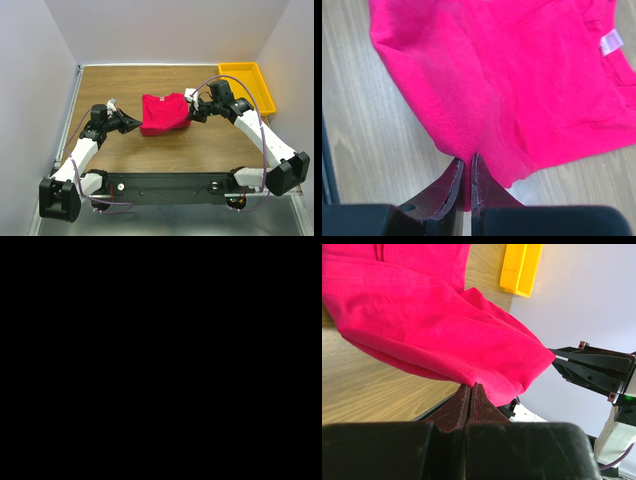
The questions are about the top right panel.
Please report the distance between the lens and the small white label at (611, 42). about 34.2 cm
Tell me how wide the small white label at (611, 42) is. about 3.1 cm
